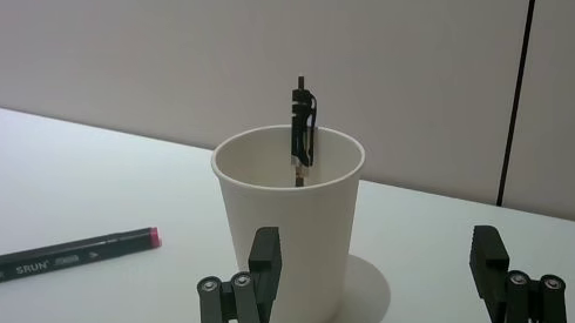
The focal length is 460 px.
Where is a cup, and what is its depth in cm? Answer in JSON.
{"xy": [289, 212], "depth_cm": 23.7}
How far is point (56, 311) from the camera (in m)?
0.303
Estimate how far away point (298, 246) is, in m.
0.250
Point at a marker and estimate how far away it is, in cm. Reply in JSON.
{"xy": [65, 256], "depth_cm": 33.9}
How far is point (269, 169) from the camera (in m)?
0.305
